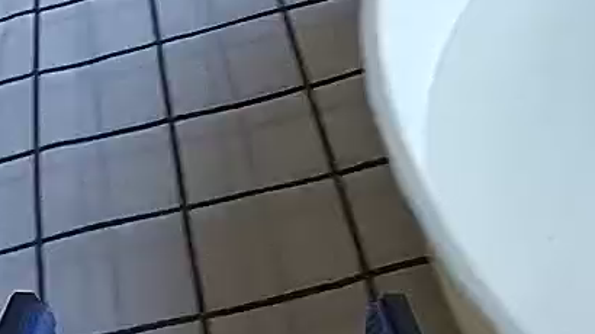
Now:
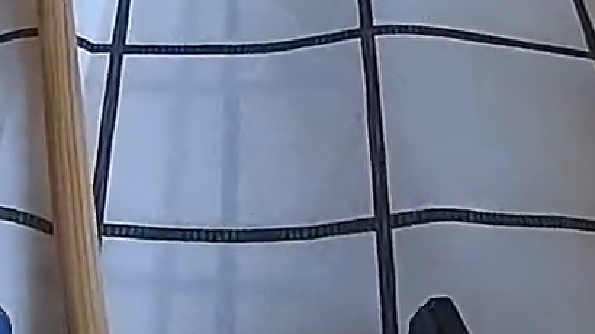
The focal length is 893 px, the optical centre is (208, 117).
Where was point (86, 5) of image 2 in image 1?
out of view
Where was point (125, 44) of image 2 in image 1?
out of view
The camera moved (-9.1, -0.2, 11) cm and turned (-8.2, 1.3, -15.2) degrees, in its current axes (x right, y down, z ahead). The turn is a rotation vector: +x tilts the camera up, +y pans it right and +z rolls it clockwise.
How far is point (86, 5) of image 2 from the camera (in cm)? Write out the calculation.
Same point in image 1: out of view, so can't triangulate
Estimated depth ≈ 17.3 cm
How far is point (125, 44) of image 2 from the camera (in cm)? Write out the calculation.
Same point in image 1: out of view, so can't triangulate
Estimated depth ≈ 16.7 cm
